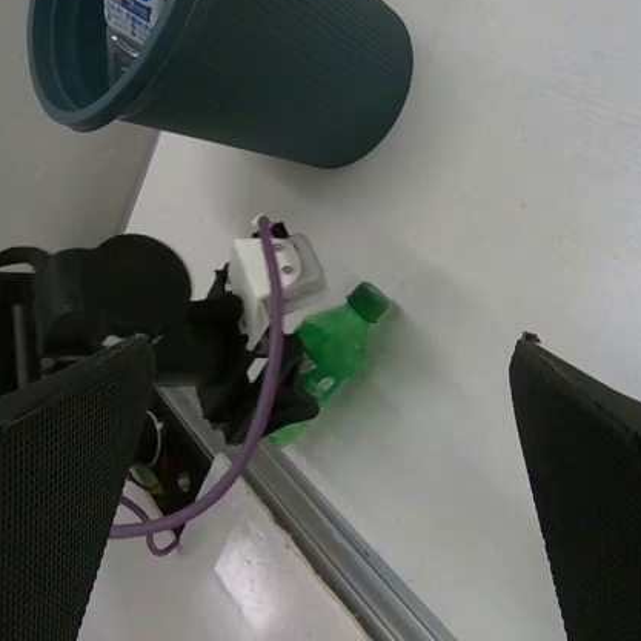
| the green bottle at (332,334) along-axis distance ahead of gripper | 19 cm |
